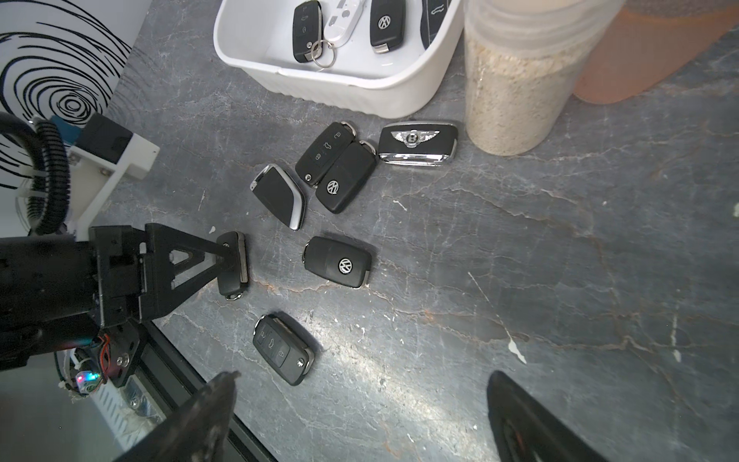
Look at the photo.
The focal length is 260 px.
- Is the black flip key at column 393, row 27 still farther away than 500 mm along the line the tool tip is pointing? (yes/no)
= no
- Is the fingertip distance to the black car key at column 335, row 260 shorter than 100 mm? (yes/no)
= no
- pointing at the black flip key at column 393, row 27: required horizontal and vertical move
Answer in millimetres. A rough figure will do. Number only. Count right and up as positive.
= (28, 138)
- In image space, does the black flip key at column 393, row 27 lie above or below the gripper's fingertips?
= above
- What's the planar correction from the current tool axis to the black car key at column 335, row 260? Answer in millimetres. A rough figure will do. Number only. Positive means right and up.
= (-25, -37)
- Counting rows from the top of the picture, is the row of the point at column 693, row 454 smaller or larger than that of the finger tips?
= larger
